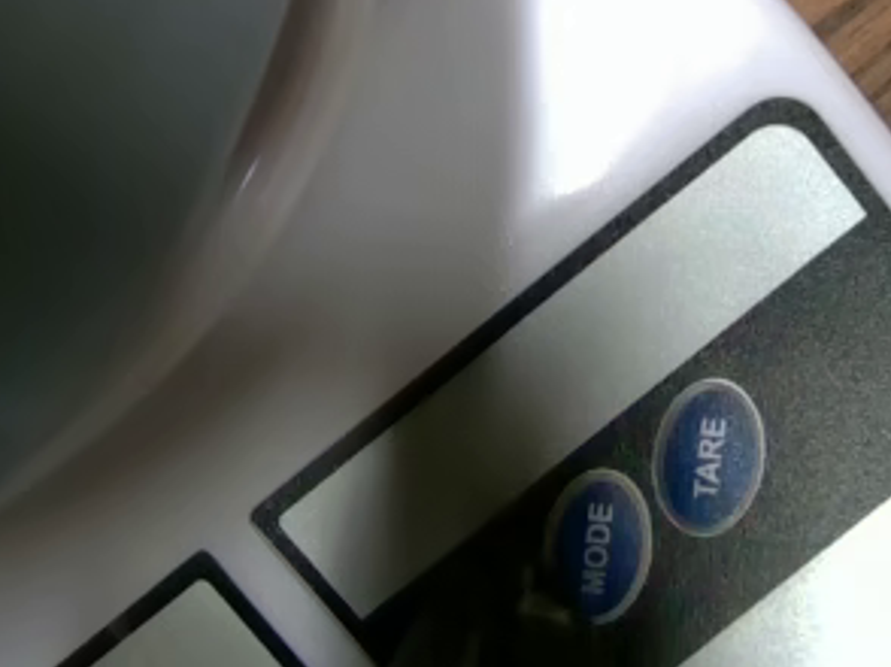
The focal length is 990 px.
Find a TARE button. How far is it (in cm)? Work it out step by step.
Pixel: (707, 459)
Opposite edges: (710, 380), (710, 535)
Span in the image = 535 - 380 = 155 px
Actual span ≈ 1.6 cm
Distance from the camera = focal length * actual span / span in the image = 990 * 1.6 / 155 = 10.2 cm
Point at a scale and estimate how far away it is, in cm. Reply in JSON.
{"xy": [625, 341], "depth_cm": 9.8}
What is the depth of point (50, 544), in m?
0.098
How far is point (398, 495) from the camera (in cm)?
9.8
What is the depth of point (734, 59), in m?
0.097
